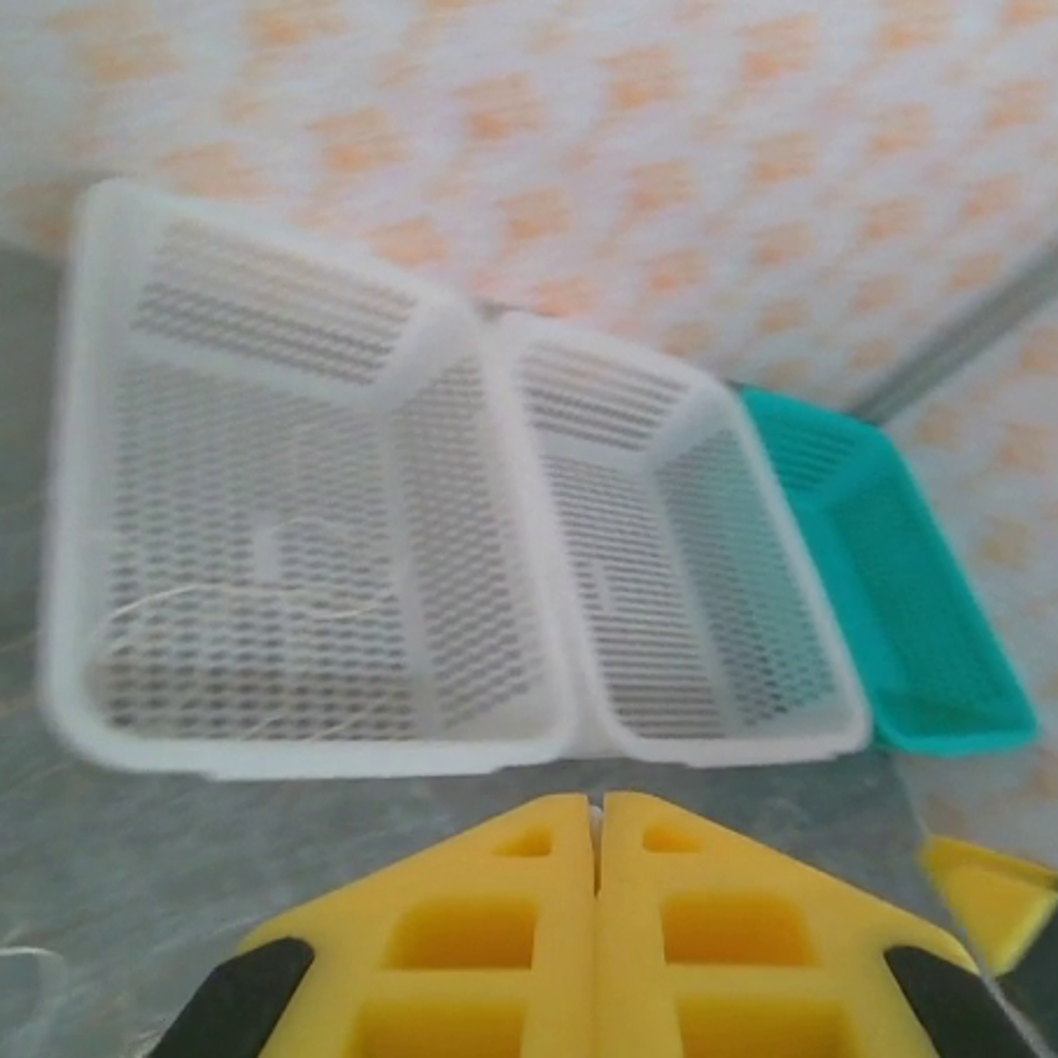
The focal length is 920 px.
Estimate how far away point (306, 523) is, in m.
0.59
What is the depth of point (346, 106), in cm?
55.7
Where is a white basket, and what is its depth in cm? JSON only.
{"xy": [716, 662], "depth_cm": 75.0}
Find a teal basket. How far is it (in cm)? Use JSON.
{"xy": [944, 690], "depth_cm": 88.8}
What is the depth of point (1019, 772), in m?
0.84
